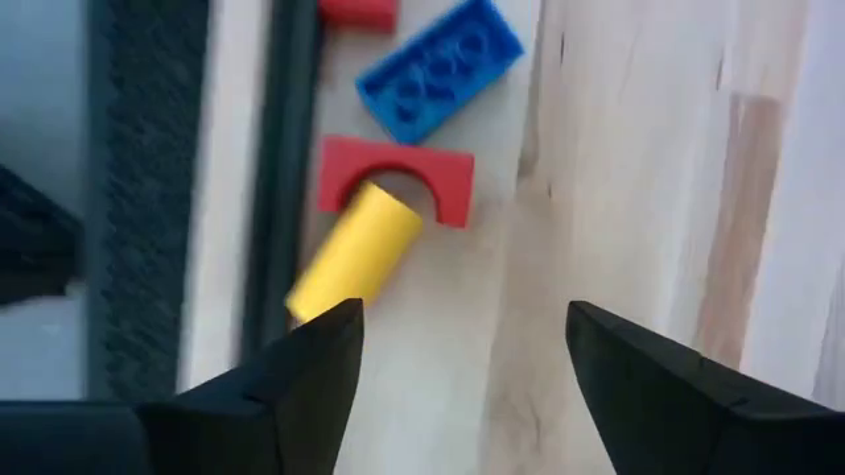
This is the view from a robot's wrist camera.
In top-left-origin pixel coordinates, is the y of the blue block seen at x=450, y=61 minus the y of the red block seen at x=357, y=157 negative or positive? Negative
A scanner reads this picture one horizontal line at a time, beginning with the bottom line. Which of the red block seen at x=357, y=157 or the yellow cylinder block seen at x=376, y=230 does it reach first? The yellow cylinder block
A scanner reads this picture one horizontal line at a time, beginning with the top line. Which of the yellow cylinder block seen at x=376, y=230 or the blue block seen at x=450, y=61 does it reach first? The blue block
